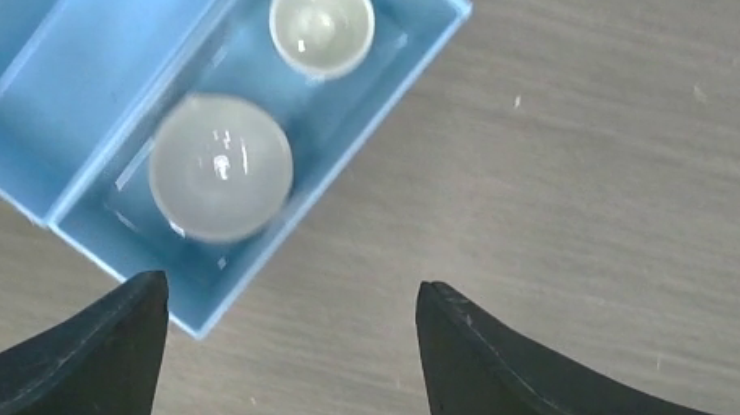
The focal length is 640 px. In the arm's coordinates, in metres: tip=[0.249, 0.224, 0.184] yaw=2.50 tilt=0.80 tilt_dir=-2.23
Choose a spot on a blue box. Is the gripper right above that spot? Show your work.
Blue box: at (33, 75)
Where the gripper would land: (287, 246)
Offset right in the picture ≈ -0.122 m
Offset up in the picture ≈ 0.073 m
Picture right, in the arm's axes = (cos(yaw), sin(yaw)) = (cos(2.50), sin(2.50)) = (-0.801, 0.598)
Picture up, in the arm's axes = (-sin(yaw), cos(yaw)) = (-0.598, -0.801)
Move = offset right * picture right + offset up * picture up = -0.122 * (-0.801, 0.598) + 0.073 * (-0.598, -0.801) = (0.054, -0.131) m
Goal = tip + move = (0.249, 0.224) + (0.054, -0.131) = (0.303, 0.093) m
Length of the move = sqrt(0.054^2 + (-0.131)^2) = 0.142 m
Lined up (within 0.02 m)? 0.142 >= 0.02, so no
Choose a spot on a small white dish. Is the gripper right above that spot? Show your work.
Small white dish: at (322, 10)
Where the gripper would land: (287, 246)
Offset right in the picture ≈ 0.014 m
Offset up in the picture ≈ 0.099 m
Picture right, in the arm's axes = (cos(yaw), sin(yaw)) = (cos(2.50), sin(2.50)) = (-0.801, 0.598)
Picture up, in the arm's axes = (-sin(yaw), cos(yaw)) = (-0.598, -0.801)
Move = offset right * picture right + offset up * picture up = 0.014 * (-0.801, 0.598) + 0.099 * (-0.598, -0.801) = (-0.070, -0.071) m
Goal = tip + move = (0.249, 0.224) + (-0.070, -0.071) = (0.179, 0.153) m
Length of the move = sqrt((-0.070)^2 + (-0.071)^2) = 0.100 m
Lined up (within 0.02 m)? 0.100 >= 0.02, so no
